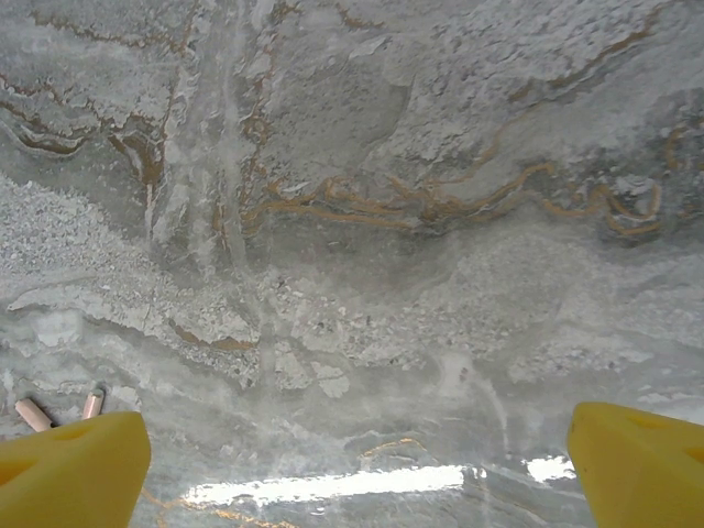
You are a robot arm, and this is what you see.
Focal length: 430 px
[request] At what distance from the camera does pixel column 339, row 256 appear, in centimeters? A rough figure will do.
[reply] 16 cm from the camera.
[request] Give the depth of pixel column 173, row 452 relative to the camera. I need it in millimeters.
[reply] Its depth is about 180 mm.
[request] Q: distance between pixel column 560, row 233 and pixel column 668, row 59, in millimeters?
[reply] Roughly 66 mm in a straight line.
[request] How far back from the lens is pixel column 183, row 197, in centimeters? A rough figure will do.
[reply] 17 cm.
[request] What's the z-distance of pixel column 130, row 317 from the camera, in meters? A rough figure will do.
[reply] 0.18 m.
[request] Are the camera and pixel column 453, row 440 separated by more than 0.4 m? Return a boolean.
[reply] false
